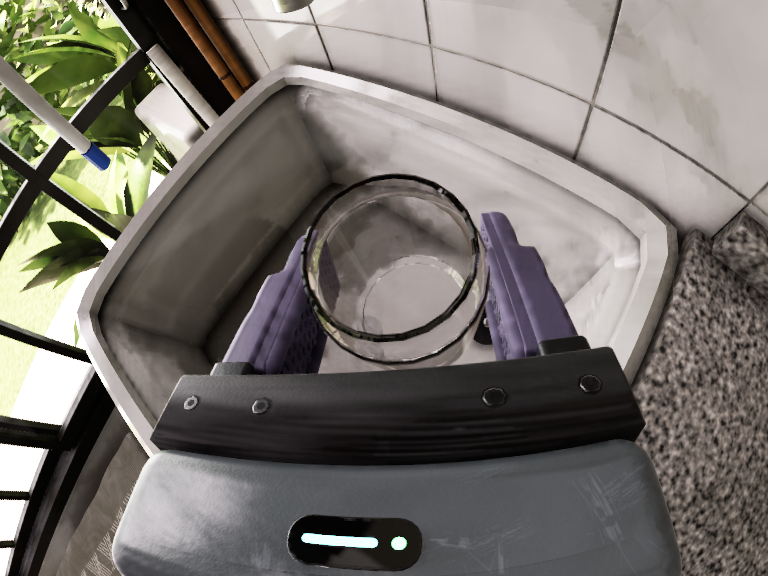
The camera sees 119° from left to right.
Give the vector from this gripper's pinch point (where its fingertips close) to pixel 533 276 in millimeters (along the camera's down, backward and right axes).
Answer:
(12, 53, 35)

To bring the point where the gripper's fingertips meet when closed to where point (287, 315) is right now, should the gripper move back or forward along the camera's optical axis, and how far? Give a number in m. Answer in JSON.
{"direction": "back", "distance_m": 0.046}

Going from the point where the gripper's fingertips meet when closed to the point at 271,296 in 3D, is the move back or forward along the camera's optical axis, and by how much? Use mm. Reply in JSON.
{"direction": "back", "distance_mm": 38}

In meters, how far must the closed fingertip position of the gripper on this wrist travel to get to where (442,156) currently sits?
0.253

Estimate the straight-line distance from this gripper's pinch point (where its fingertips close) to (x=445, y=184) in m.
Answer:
0.283

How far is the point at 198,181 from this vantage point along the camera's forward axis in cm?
41.1

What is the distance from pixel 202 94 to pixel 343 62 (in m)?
0.330

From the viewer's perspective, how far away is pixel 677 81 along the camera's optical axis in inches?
6.24

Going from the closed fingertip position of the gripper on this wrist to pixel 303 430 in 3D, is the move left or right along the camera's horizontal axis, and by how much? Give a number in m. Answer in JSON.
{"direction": "left", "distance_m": 0.022}

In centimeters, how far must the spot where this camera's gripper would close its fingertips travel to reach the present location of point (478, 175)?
24.2

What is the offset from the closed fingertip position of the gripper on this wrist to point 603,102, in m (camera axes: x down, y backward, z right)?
(-0.125, -0.066, 0.157)

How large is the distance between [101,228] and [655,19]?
77.2 centimetres

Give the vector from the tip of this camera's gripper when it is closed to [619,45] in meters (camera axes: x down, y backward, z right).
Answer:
(-0.144, -0.017, 0.146)

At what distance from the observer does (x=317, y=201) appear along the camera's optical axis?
0.586m

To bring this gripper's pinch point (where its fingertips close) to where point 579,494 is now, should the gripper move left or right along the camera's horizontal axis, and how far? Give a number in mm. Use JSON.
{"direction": "right", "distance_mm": 19}

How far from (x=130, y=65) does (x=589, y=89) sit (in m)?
0.619

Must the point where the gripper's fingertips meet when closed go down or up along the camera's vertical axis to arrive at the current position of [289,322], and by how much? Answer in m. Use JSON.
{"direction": "down", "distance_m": 0.025}

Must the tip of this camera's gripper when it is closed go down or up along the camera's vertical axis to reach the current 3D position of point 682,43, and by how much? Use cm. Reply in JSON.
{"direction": "up", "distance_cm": 13.2}

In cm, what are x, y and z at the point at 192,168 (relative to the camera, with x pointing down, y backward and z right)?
(-14.6, -39.3, -23.5)

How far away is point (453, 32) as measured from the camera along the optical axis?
0.252 meters
